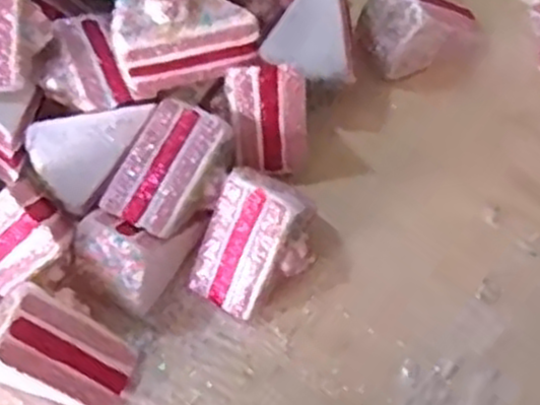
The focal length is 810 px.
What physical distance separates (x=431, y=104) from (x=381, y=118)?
4.2 cm

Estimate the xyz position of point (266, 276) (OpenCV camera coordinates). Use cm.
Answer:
(-0.2, 4.8, 53.4)

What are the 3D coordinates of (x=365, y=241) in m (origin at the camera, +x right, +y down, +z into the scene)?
(0.067, 0.027, 0.574)

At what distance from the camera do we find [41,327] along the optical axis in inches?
19.43

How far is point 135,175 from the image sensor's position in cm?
53.2

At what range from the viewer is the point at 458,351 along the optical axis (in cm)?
53.5

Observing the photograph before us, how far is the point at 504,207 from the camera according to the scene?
22.90 inches

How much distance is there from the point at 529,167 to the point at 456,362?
15.9 cm

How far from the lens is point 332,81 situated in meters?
0.583

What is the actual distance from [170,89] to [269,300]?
0.523 ft

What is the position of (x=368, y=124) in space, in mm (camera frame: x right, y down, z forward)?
(75, -59, 620)

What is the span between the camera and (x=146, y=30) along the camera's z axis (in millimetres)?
513

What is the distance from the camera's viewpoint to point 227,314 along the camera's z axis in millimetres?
548

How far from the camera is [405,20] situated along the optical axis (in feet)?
1.942

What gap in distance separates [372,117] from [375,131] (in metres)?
0.012

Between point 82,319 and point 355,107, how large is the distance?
0.260 meters

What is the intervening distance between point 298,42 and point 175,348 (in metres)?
0.232

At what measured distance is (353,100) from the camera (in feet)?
2.050

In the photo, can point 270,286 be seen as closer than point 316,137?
Yes

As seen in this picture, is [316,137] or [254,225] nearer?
[254,225]

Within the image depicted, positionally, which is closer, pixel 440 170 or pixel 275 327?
pixel 275 327
